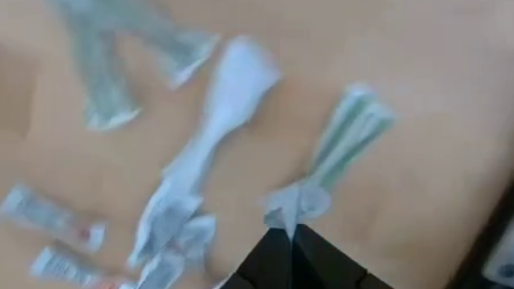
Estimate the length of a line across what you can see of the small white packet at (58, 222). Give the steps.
Real size ≈ 6.5 cm
Edge pixels: (5, 198), (102, 242)
Apparent size = sqrt((102 - 5)^2 + (242 - 198)^2) = 107 px
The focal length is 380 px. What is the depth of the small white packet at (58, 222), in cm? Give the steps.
Distance from the camera = focal length * real size / apparent size = 380 * 6.5 / 107 = 23.1 cm
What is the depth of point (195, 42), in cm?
20.4
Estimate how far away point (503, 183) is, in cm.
22.8
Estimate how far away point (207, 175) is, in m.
0.227
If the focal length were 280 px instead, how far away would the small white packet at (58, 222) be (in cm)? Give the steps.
Distance from the camera = focal length * real size / apparent size = 280 * 6.5 / 107 = 17.0 cm
